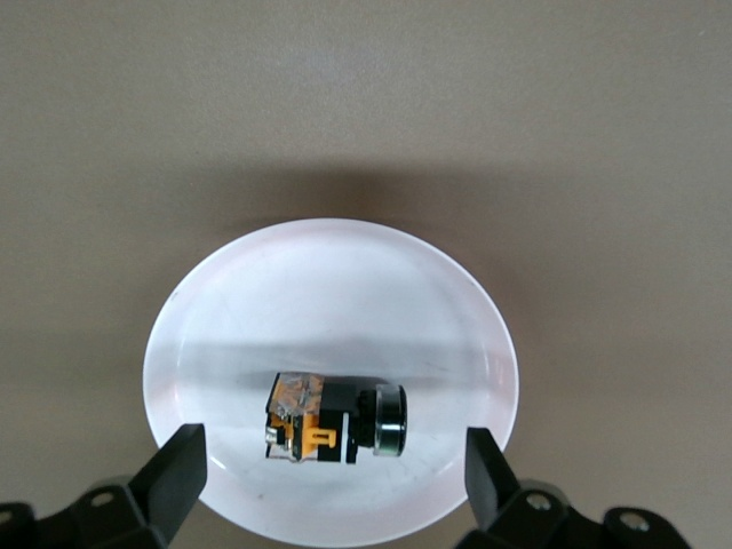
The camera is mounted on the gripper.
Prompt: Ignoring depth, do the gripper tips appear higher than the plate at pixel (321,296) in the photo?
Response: No.

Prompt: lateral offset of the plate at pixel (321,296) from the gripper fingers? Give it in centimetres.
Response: 1.2 cm left.

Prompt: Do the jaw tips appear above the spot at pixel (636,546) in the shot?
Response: Yes.

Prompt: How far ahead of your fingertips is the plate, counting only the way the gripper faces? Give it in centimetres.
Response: Approximately 6.2 cm.

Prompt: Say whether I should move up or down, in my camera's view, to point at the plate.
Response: Up.

